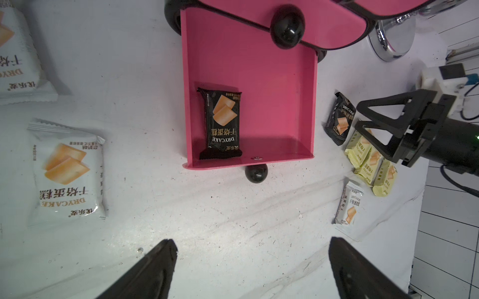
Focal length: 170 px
The picture puts the pulled-out pink drawer located at (187, 108) at a depth of 0.164 m.
The side offset from the fingertips to the pulled-out pink drawer located at (187, 108) works out to 0.057 m left.
Viewed through the wrist-mounted camera, the pulled-out pink drawer located at (187, 108) is displaced vertically from the gripper's boresight by 0.048 m up.
